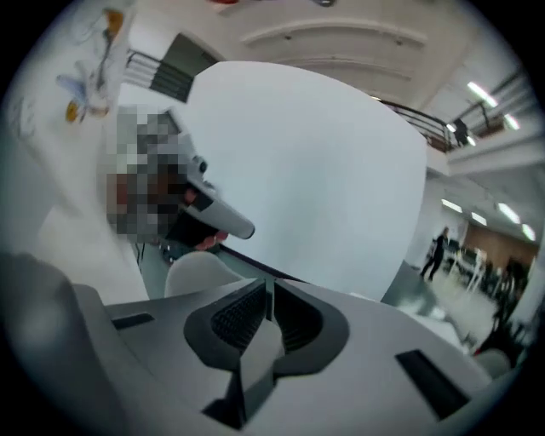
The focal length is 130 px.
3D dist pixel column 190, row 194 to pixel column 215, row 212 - 3.1 centimeters.
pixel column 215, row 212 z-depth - 11.7 centimeters.
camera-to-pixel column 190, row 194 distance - 11.3 centimeters.
